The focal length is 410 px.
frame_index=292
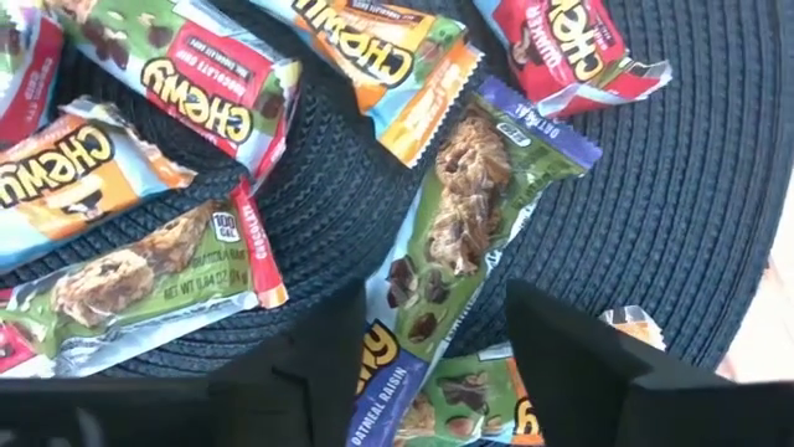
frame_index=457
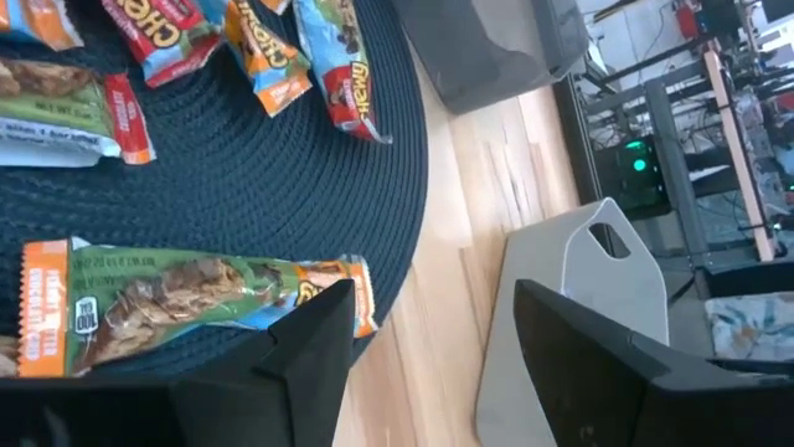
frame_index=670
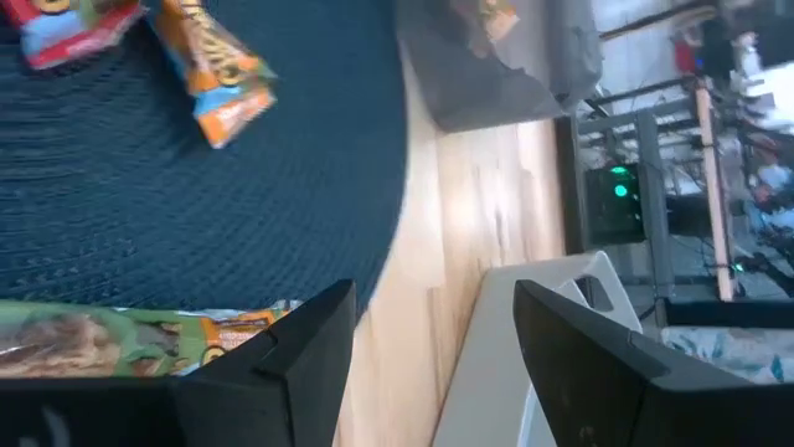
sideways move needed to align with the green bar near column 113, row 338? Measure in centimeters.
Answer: Should be 9.1 centimeters to the left.
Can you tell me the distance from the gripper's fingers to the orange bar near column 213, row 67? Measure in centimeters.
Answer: My estimate: 11.0 centimeters.
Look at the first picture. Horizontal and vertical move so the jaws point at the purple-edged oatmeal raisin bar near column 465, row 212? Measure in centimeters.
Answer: Just 0.8 centimeters to the right and 2.1 centimeters up.
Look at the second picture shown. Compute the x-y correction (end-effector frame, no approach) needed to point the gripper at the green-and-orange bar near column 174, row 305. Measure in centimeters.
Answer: Jog 8.8 centimeters to the left and 1.9 centimeters down.
